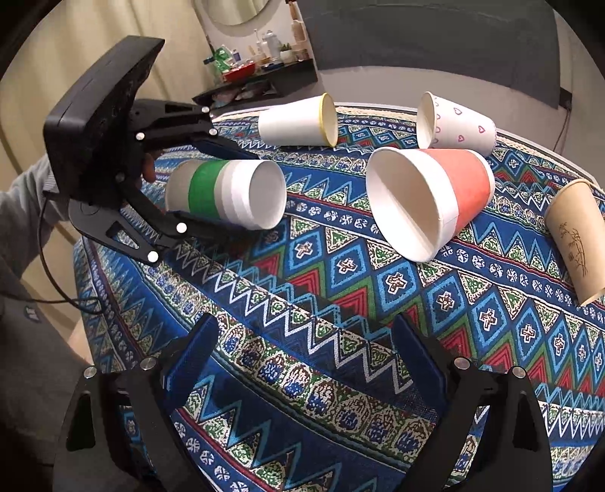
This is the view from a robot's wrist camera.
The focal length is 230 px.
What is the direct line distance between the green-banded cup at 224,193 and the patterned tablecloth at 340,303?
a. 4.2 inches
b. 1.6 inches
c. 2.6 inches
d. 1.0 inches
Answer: a. 4.2 inches
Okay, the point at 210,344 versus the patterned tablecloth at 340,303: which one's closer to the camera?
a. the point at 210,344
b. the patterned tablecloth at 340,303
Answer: a. the point at 210,344
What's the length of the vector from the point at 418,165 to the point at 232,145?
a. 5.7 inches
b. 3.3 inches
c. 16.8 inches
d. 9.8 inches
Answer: a. 5.7 inches
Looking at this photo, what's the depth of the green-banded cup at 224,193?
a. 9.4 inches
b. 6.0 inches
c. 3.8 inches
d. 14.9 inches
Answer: b. 6.0 inches
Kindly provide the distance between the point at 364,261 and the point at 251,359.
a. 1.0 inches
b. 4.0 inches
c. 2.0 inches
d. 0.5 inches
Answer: b. 4.0 inches
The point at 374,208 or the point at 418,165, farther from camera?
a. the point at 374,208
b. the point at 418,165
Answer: a. the point at 374,208
